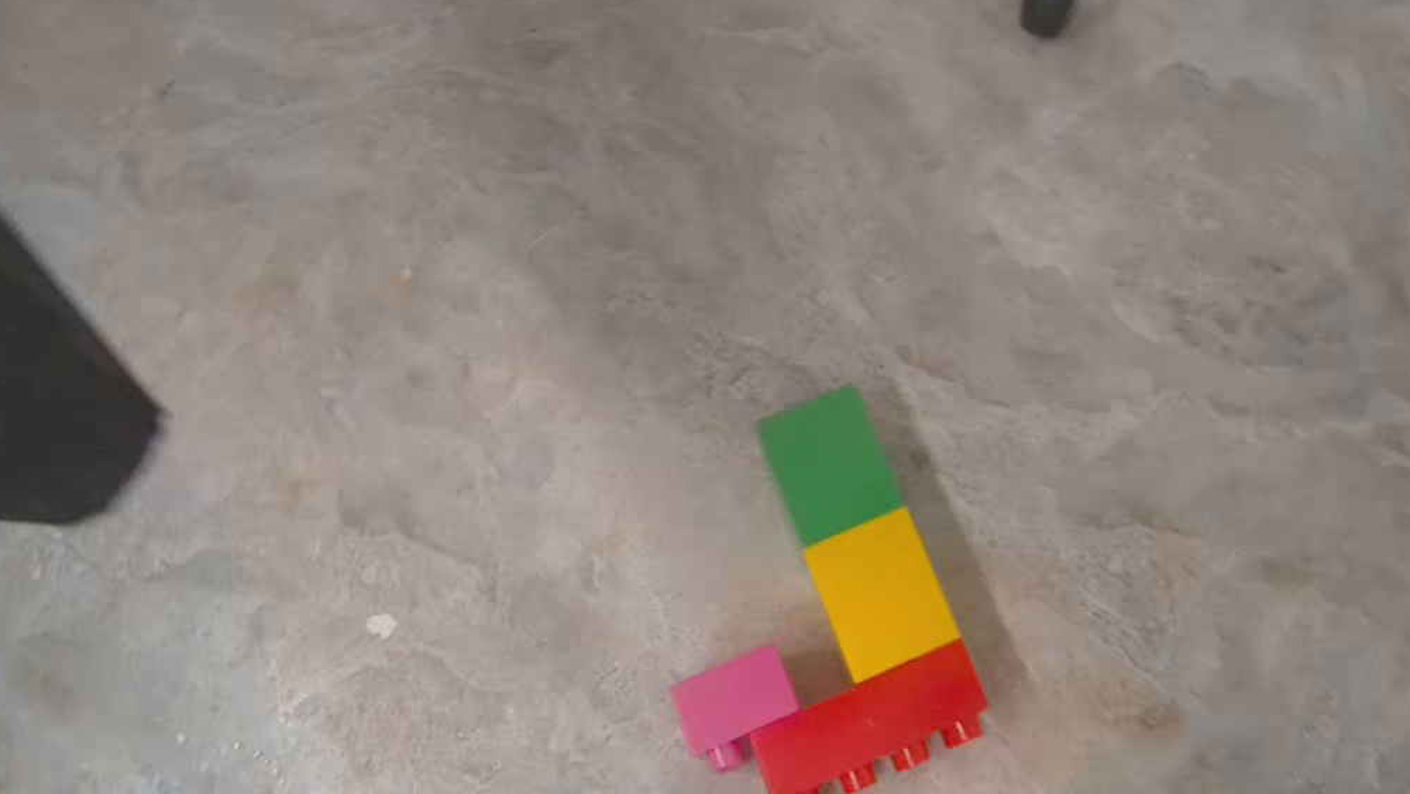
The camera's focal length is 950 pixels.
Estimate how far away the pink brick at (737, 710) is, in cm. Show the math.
Physical span ≈ 3.3 cm
Opposite edges: (683, 735), (794, 686)
Span in the image = sqrt((794 - 683)^2 + (735 - 686)^2) = 121 px
Distance = focal length * physical span / span in the image = 950 * 3.3 / 121 = 25.9 cm
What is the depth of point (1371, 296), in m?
0.330
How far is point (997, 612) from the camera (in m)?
0.298
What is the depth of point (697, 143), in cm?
35.1
